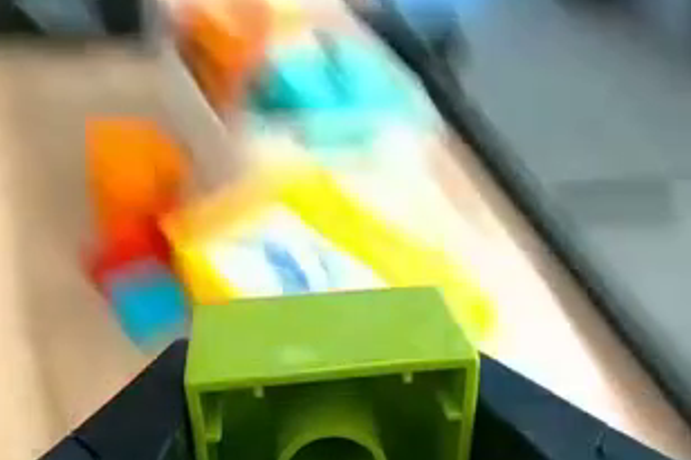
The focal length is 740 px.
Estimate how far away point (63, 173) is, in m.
0.477
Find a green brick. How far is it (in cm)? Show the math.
Pixel: (333, 375)
Endpoints: (195, 450), (470, 431)
Span in the image = √((470 - 195)² + (450 - 431)²) = 276 px
Real span ≈ 3.2 cm
Distance = focal length · real span / span in the image = 740 · 3.2 / 276 = 8.6 cm
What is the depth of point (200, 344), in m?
0.090
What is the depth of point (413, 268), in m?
0.409
